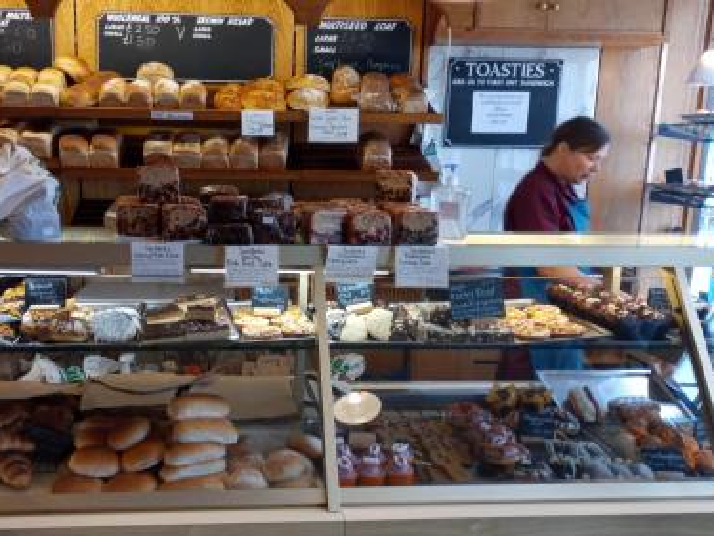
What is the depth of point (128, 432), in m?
1.971
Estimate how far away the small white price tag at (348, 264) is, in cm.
182.9
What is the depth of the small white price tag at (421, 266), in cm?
183.7
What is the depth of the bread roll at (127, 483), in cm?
184.0
